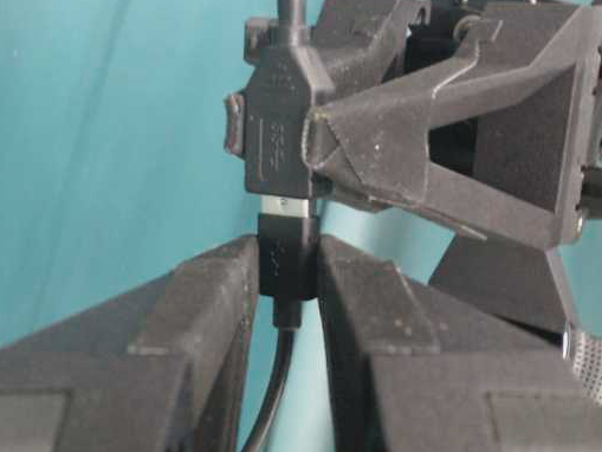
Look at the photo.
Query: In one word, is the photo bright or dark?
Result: Bright
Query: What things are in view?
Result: Two dark robot grippers, a black connector and cable, a teal background
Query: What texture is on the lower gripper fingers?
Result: They have a grid of raised, blocky segments separated by grooves.
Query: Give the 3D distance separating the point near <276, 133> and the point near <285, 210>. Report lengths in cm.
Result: 1.7 cm
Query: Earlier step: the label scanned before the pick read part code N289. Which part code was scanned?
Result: The scanned part code was N289.
